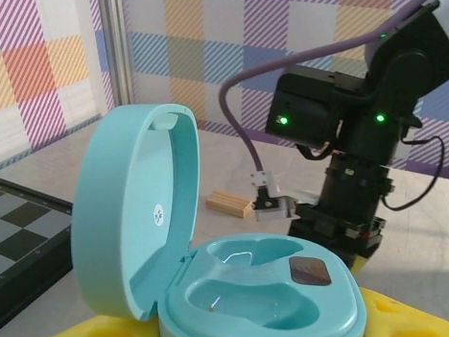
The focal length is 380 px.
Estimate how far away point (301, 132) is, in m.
0.340
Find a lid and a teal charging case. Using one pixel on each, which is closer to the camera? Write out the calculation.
Lid: at (113, 221), depth ≈ 5.2 cm
Teal charging case: at (260, 312), depth ≈ 7.2 cm
Depths: 5.2 < 7.2
Closer: lid
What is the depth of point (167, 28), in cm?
78.3
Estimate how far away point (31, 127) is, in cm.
68.2
